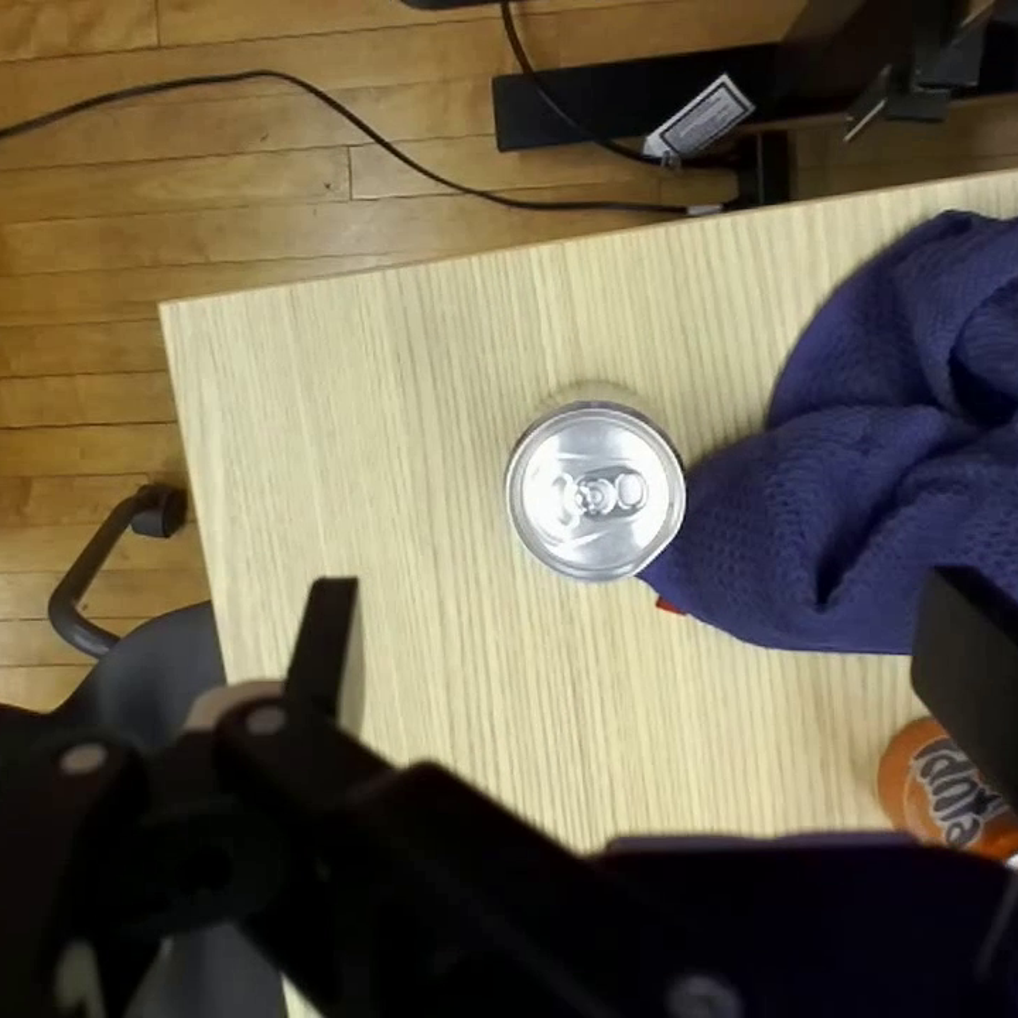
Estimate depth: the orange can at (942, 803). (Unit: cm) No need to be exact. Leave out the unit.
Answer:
38
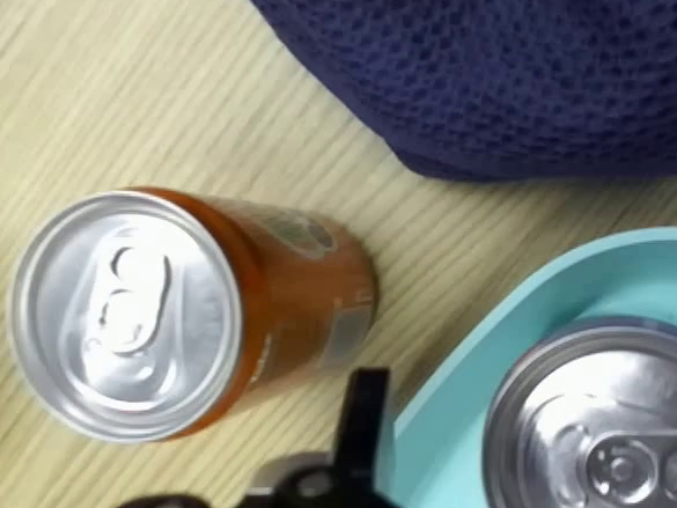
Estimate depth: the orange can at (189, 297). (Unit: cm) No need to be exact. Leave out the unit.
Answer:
18
